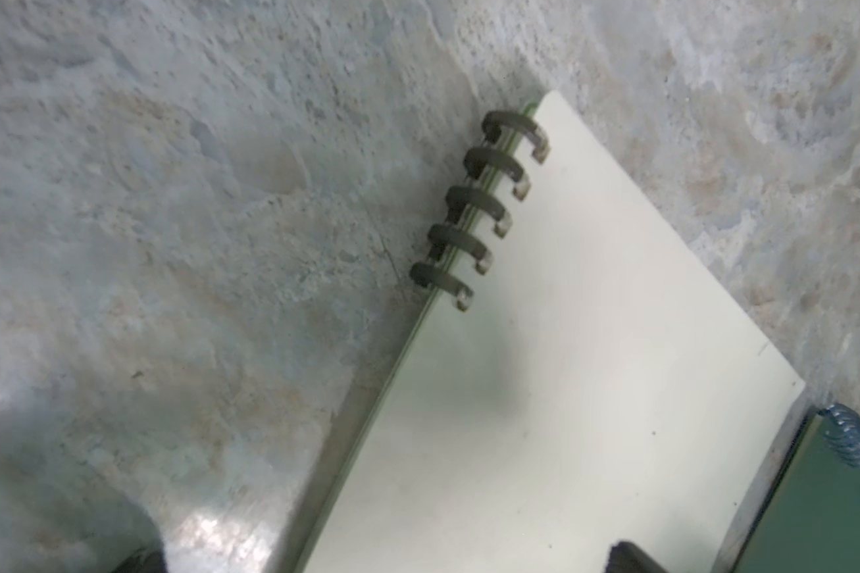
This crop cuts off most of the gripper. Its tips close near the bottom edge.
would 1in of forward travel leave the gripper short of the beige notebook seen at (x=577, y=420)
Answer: yes
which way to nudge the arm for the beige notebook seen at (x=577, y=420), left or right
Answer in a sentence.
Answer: With respect to the fingers, the beige notebook seen at (x=577, y=420) is located on the right.
